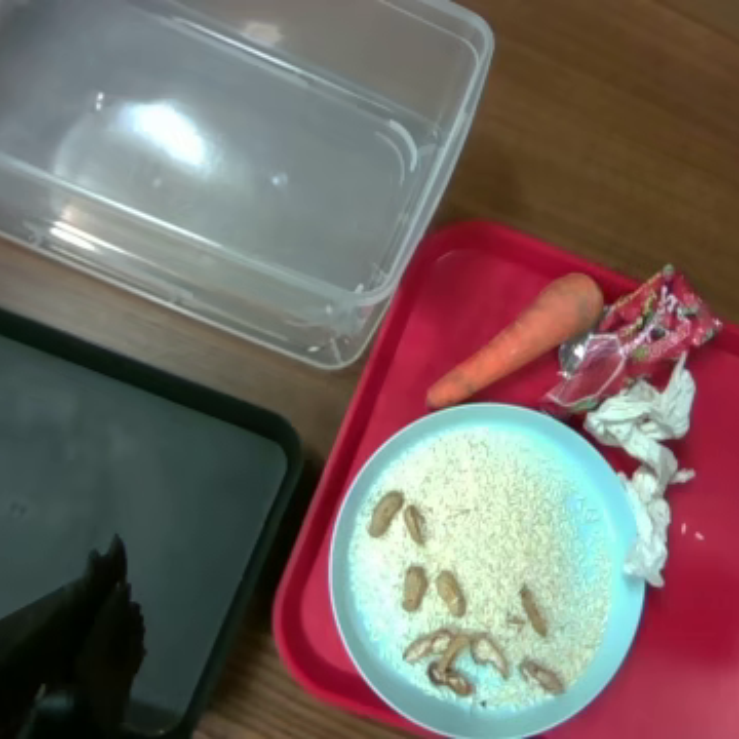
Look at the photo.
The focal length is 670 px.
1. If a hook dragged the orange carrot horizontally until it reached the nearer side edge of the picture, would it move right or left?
right
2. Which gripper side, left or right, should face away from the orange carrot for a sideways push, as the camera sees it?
left
